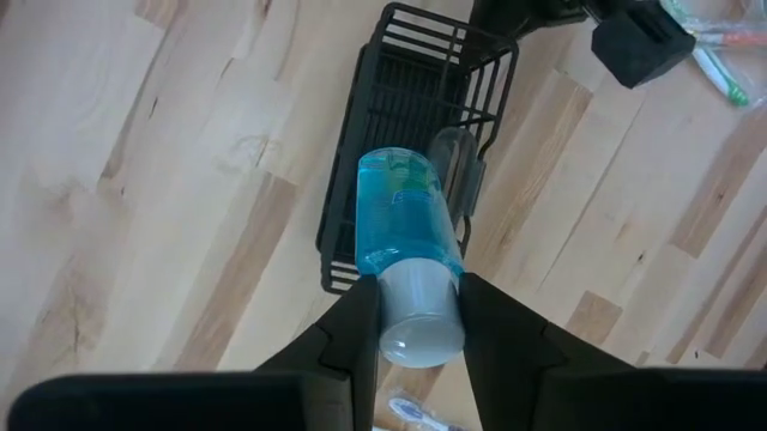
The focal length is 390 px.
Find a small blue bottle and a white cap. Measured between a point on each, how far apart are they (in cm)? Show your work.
Small blue bottle: at (409, 253), depth ≈ 11.0 cm
White cap: at (422, 334), depth ≈ 9.4 cm
Gap in the image plane ≈ 1.8 cm
Depth gap = 11.0 - 9.4 = 1.6 cm
Total distance = √(gap in the image plane² + depth gap²) = √(1.8² + 1.6²) = 2.4 cm
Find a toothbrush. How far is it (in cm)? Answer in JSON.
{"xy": [405, 408], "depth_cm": 33.4}
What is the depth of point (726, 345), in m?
0.385
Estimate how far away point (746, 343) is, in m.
0.388
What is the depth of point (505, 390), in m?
0.071
